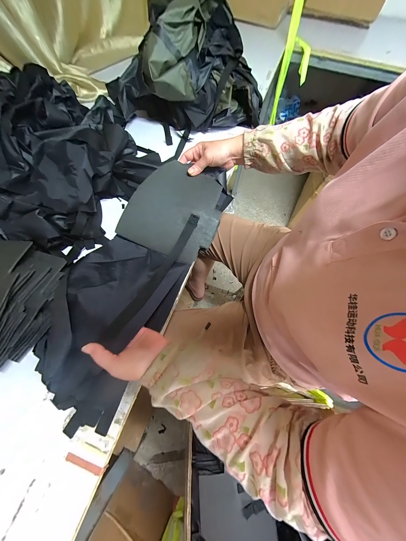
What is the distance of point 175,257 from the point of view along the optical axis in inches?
15.95

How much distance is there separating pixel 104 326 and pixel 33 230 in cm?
26.4

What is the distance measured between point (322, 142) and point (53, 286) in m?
0.575

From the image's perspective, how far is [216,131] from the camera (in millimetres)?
643

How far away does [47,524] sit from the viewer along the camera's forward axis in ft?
0.839

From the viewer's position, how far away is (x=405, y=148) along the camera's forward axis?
179mm

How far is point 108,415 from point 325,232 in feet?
1.447

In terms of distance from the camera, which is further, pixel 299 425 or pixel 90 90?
pixel 90 90

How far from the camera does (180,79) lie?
510 millimetres

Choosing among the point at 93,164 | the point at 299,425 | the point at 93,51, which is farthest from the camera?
the point at 93,51

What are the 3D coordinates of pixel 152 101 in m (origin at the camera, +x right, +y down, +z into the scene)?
(-0.161, -0.538, 0.574)

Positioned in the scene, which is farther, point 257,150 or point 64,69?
point 64,69

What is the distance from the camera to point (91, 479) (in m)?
0.278

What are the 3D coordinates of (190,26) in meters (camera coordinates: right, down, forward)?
(-0.033, -0.656, 0.485)

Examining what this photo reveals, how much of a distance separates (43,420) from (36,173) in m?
0.514

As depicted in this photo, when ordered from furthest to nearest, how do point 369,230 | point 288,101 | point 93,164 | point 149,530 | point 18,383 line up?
point 288,101
point 149,530
point 93,164
point 18,383
point 369,230

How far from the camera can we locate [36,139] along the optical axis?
45.0cm

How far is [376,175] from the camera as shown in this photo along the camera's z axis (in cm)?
19.8

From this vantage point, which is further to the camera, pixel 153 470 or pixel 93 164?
pixel 153 470

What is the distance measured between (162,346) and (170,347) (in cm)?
1.3

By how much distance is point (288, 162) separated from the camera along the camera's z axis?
386 mm

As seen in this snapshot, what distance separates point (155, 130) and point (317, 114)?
54.4cm

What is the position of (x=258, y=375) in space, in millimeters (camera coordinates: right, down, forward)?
(121, 231, 398)
